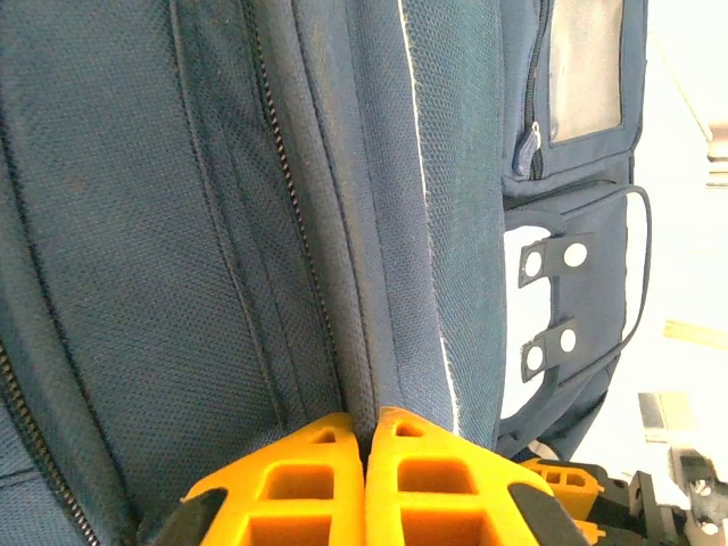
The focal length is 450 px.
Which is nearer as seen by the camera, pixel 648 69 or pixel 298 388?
pixel 298 388

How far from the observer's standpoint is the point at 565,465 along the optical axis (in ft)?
0.869

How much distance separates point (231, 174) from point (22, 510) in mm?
70

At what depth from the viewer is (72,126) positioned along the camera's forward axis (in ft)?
0.231

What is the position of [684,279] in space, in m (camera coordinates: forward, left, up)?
(0.649, -0.480, -0.013)

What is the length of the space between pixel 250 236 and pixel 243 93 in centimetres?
2.6

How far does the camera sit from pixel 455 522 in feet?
0.194

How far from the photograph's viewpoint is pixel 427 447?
0.073 m

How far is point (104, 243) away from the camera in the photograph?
0.076m

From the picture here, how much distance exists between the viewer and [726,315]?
603 millimetres

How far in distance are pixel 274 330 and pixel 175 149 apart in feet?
0.130

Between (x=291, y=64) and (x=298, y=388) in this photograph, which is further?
(x=298, y=388)

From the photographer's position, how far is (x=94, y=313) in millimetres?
77

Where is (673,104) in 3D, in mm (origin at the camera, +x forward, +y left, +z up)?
(500, -359, 189)

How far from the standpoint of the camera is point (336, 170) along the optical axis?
76 mm

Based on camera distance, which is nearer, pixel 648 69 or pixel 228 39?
pixel 228 39

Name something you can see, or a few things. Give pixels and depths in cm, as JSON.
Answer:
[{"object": "student bag", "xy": [171, 228], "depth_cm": 8.2}]

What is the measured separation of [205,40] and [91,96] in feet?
0.068
